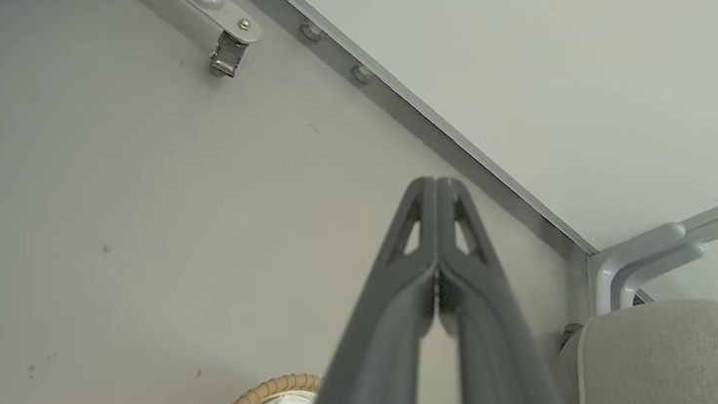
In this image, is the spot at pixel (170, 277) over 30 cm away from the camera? Yes
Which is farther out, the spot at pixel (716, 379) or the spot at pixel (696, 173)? The spot at pixel (696, 173) is the more distant one.
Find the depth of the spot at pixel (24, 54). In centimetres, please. I'd say 51.9 cm.
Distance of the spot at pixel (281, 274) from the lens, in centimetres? The depth is 58.4 cm.
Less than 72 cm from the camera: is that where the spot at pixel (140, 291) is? Yes
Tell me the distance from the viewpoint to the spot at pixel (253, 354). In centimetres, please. That's 52.9 cm.
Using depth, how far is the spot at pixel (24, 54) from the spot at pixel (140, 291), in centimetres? About 27.2 cm.
